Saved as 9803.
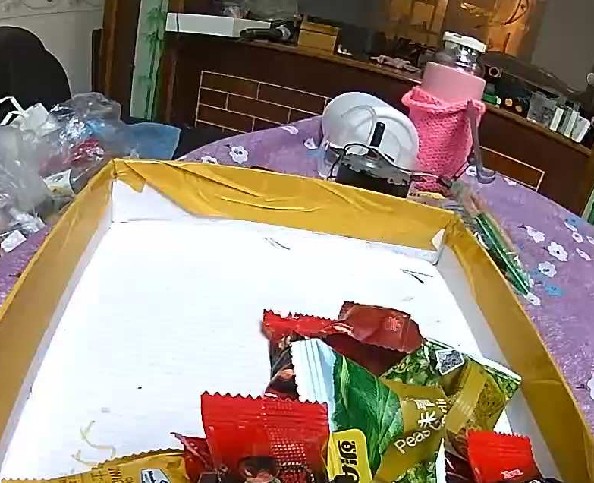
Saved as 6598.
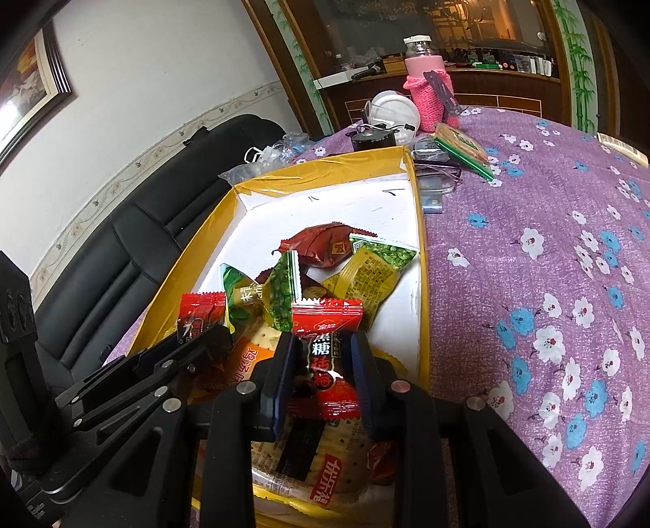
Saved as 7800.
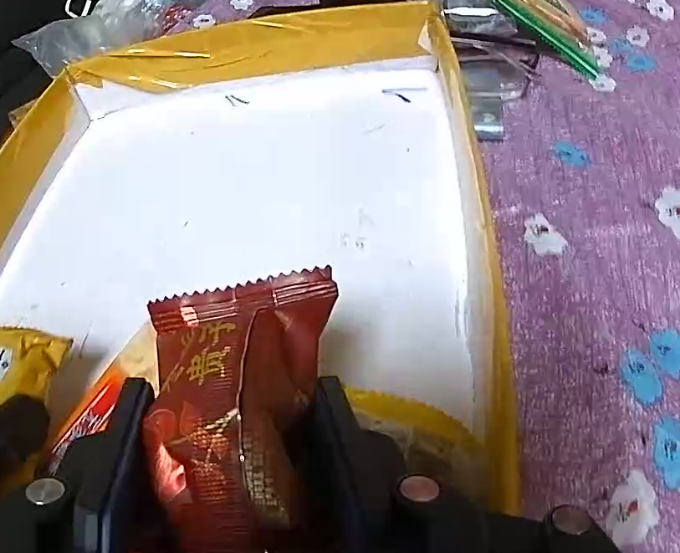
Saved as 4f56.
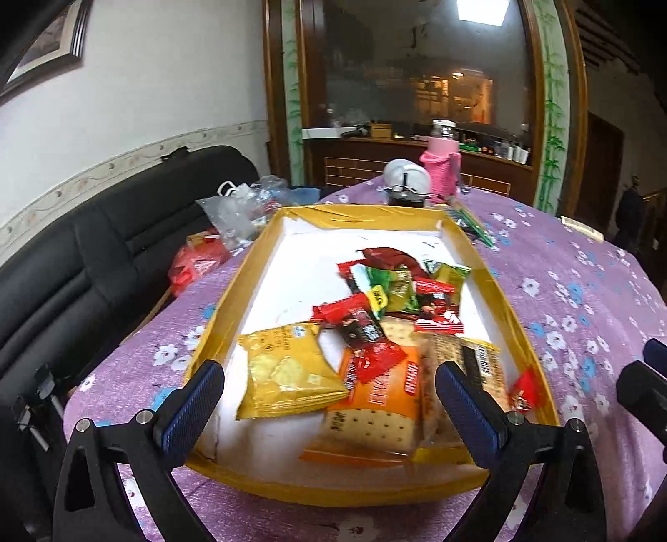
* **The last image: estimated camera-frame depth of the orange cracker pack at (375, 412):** 139 millimeters
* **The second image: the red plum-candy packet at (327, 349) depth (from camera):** 113 millimeters
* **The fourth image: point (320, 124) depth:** 1304 millimeters
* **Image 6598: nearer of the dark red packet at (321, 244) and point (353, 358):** Point (353, 358)
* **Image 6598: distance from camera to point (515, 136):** 270 millimeters
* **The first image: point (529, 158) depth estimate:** 1117 millimeters
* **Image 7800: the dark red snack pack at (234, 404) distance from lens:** 94 millimeters
